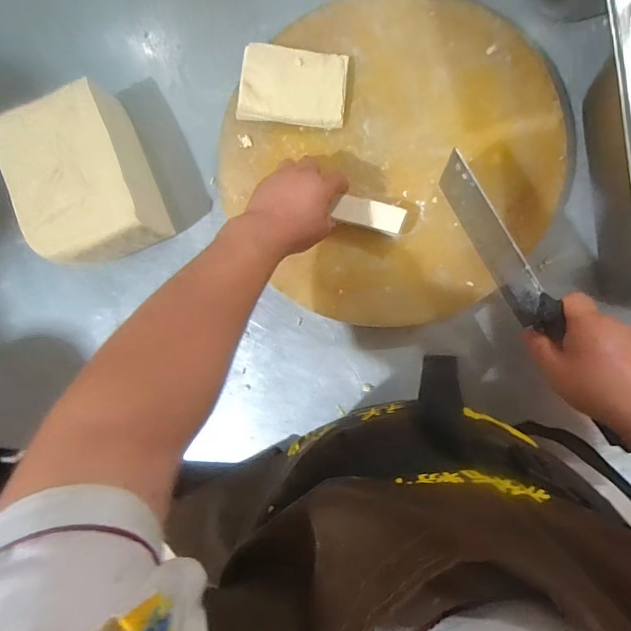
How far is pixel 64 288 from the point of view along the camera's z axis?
555 millimetres

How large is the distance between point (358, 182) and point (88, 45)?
1.406 ft

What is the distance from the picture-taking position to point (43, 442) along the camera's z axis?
0.798 ft

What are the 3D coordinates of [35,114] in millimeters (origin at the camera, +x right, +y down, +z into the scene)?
(-332, -239, 513)

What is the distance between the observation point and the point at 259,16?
1.886ft

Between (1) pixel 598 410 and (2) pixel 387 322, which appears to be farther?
(2) pixel 387 322

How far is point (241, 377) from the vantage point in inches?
21.08

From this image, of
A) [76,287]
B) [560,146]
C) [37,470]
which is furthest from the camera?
[76,287]

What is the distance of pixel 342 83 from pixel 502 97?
0.597ft

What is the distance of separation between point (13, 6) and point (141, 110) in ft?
0.846

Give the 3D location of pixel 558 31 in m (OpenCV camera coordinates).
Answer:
(0.286, -0.334, 0.494)

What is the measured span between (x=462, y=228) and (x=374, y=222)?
9.9 cm

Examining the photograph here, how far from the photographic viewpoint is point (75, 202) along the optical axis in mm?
500

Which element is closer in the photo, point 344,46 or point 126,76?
point 344,46

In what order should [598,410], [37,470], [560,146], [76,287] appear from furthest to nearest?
1. [76,287]
2. [560,146]
3. [598,410]
4. [37,470]

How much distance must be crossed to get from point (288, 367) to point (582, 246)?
0.372 meters

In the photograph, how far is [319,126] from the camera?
50.6 centimetres

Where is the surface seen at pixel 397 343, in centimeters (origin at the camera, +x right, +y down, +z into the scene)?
(9.9, 3.4, 51.1)

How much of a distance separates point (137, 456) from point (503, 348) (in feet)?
1.310

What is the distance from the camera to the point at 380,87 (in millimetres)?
501

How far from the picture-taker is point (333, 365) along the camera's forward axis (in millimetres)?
526

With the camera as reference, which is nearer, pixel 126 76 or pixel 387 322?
pixel 387 322

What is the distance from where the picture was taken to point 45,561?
19.1cm
